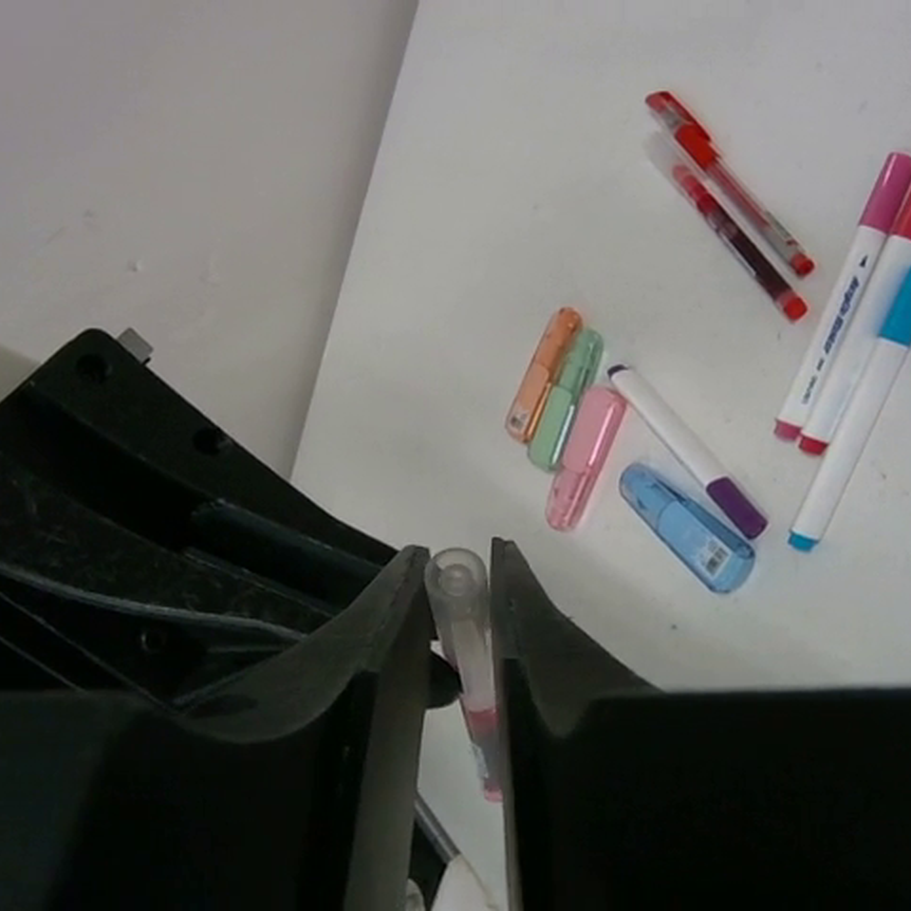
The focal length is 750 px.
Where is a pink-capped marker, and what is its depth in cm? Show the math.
Position in the image: (600, 412)
Edges: (554, 528), (609, 389)
Size in the image = √((609 − 554)² + (528 − 389)²) = 149 px
True size ≈ 8.5 cm
Depth = focal length × true size ÷ size in the image = 750 × 8.5 ÷ 149 = 42.8 cm
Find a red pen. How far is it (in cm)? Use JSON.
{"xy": [667, 109], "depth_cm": 39.8}
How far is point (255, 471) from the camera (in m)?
0.181
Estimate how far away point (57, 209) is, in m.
0.581
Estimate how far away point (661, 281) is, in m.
0.398
